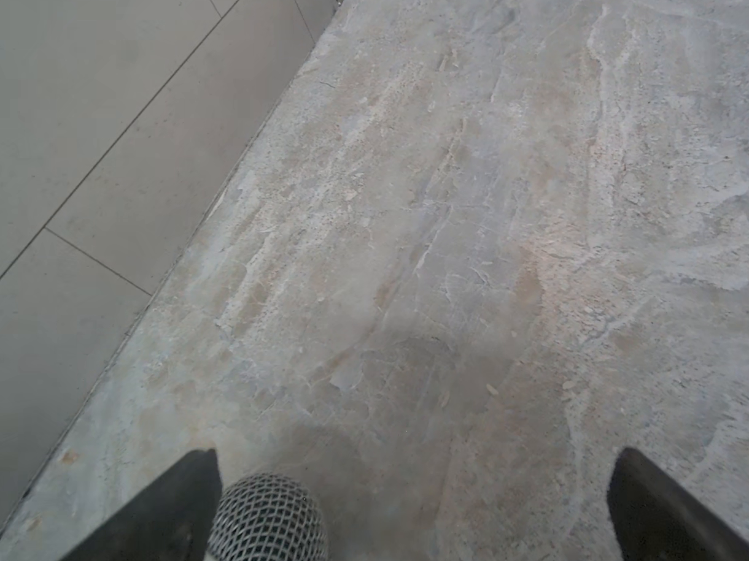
Prompt: Should the TCP slide left or right to align with the silver cylinder seen at x=266, y=525?
Response: left

Prompt: What's the forward offset of the silver cylinder seen at x=266, y=525 from the fingertips along the tool axis? Measure in millimetres. Number only.
Response: 19

Prompt: To aim straight at the silver cylinder seen at x=266, y=525, how far up or down in the gripper's frame should the gripper travel? Measure in millimetres.
Response: 58 down

